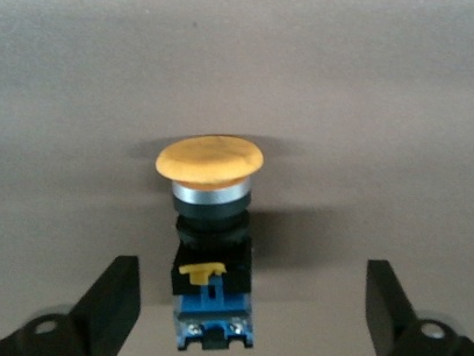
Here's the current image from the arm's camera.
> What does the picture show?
A push button with a yellow-orange mushroom cap and a blue and black base lies on a plain greyish surface, with two black gripper fingers at the bottom edges.
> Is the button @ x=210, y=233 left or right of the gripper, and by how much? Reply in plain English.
Relative to the jaws, the side-to-side position of the button @ x=210, y=233 is 1.5 cm to the left.
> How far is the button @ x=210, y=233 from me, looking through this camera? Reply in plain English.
The z-distance from the camera to the button @ x=210, y=233 is 16.4 cm.
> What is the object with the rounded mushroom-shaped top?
A push button switch
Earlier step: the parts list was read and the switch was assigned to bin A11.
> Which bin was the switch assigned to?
The switch was assigned to bin A11.
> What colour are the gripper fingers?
Black
